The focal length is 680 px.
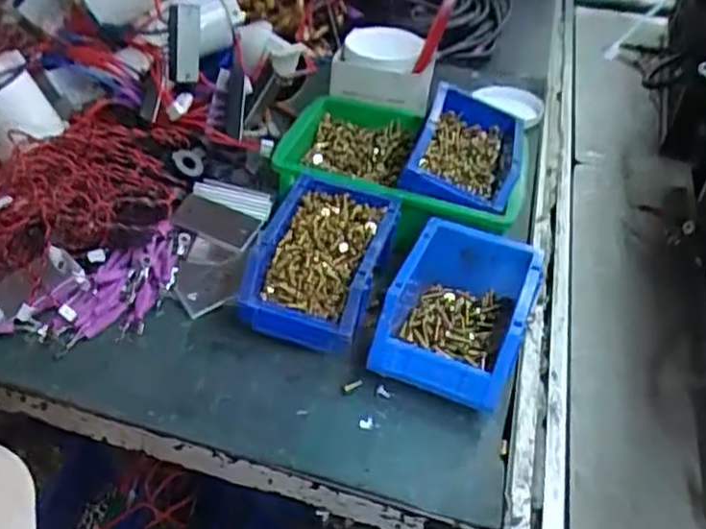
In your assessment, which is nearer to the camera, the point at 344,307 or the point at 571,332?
the point at 344,307

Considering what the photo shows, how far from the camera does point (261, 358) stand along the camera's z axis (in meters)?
0.578

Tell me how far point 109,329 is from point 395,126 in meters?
0.389

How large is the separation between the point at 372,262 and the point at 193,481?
441 millimetres

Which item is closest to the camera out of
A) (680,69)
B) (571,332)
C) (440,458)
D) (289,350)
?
(440,458)

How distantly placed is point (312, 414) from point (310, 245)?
150mm

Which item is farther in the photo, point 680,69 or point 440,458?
point 680,69

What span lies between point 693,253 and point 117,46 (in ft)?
2.235

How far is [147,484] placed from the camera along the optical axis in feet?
2.773

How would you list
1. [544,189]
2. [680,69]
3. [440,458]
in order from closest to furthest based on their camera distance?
[440,458] → [544,189] → [680,69]

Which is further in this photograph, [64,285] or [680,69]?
[680,69]

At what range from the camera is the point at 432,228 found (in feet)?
2.076

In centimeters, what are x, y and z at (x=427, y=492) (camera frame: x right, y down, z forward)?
(5.4, 16.5, 49.6)

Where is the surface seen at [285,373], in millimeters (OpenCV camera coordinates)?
(-57, 93, 574)

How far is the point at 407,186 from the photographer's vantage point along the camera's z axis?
0.705 m

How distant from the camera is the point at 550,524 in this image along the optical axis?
517mm

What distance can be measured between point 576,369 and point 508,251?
0.129m

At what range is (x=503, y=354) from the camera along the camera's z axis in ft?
1.789

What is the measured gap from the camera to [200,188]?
27.78 inches

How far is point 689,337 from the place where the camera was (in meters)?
0.684

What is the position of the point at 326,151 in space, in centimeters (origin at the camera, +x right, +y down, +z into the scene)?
(-3.1, -12.9, 77.4)

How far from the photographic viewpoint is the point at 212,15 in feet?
2.620

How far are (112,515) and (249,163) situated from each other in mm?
479
